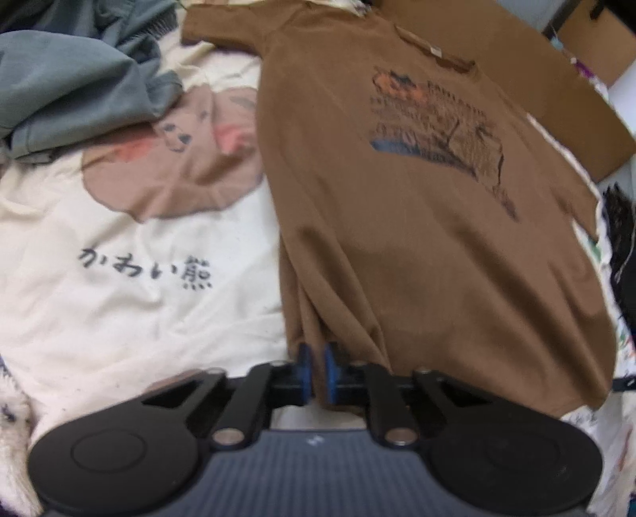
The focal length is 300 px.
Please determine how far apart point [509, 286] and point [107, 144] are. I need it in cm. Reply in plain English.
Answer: About 37.3 cm apart.
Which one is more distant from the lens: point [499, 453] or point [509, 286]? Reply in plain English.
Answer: That's point [509, 286].
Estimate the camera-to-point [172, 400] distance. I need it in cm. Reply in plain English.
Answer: 7.5 cm, roughly.
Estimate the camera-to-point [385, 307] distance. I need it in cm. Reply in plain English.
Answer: It's 18.8 cm away.
